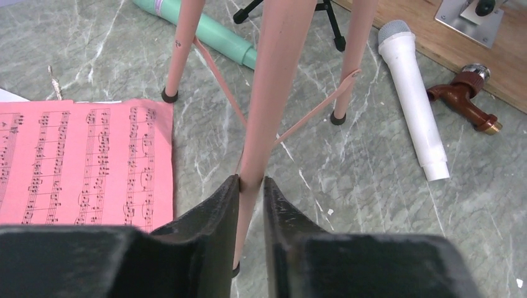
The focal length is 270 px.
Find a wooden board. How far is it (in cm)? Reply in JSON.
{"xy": [444, 45], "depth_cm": 41.9}
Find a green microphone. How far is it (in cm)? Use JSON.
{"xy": [214, 35], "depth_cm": 35.7}
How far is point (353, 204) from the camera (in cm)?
33.0
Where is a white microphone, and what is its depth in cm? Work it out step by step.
Position in the image: (396, 35)
Edges: (391, 22), (432, 180)
Span in pixels = sqrt((432 - 391)^2 + (180 - 22)^2) = 163 px
Physical span: about 22.8 cm
Distance = focal length * physical span / span in pixels = 270 * 22.8 / 163 = 37.8 cm
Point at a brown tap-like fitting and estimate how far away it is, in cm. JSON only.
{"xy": [456, 93], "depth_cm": 37.7}
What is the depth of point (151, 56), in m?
0.37
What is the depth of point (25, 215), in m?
0.28
